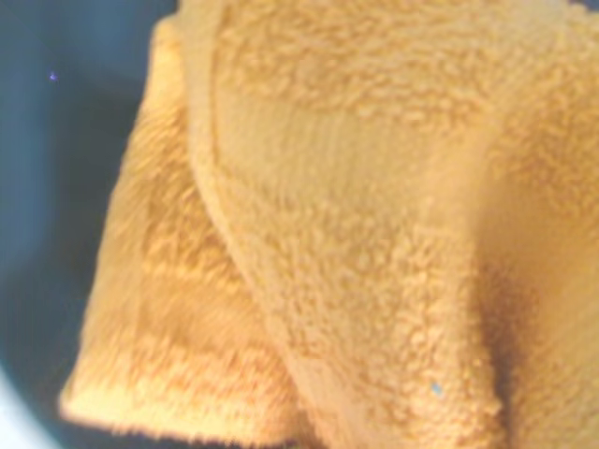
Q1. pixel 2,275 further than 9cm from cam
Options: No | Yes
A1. Yes

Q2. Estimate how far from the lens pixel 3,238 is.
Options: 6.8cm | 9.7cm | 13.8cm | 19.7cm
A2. 13.8cm

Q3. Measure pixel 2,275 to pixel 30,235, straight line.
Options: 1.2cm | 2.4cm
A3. 1.2cm

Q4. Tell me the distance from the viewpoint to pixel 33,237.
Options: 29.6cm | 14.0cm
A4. 14.0cm

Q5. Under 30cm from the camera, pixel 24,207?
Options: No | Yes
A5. Yes

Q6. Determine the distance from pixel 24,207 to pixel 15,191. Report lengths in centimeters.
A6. 0.4cm

